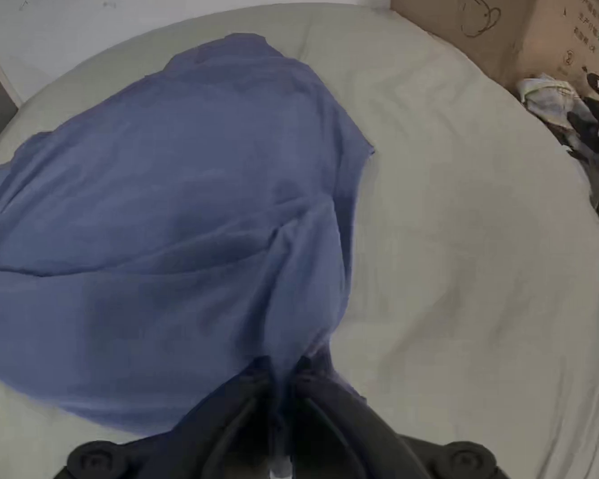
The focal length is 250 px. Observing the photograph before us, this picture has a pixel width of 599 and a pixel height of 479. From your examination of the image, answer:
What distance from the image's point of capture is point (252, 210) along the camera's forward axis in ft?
0.571

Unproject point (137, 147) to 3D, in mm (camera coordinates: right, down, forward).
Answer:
(-157, -94, 208)

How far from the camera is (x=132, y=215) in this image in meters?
0.175

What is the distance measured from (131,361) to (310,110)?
24.7 cm

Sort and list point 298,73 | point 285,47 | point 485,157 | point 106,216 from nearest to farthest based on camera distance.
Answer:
point 106,216 → point 485,157 → point 298,73 → point 285,47

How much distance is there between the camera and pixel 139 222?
0.172 m

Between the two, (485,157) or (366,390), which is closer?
(366,390)

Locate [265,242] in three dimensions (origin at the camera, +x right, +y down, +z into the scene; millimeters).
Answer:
(-22, 2, 162)

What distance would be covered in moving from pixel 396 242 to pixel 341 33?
44.2 centimetres

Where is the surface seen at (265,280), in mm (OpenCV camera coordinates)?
(-21, 25, 151)

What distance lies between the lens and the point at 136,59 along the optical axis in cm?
38.5

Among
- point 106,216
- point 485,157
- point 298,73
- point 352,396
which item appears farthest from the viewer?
point 298,73

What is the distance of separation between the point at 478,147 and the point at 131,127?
14.42 inches

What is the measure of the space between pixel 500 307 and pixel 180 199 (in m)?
0.245

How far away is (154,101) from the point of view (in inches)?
9.53

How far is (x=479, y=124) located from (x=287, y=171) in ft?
0.792

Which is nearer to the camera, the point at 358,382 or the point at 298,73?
the point at 358,382

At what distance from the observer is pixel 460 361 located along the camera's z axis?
12.0 centimetres

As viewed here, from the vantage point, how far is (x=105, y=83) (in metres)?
0.336

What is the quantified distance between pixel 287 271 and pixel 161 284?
8.5 cm

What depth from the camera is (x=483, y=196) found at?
0.180 meters

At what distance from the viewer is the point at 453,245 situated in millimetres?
157
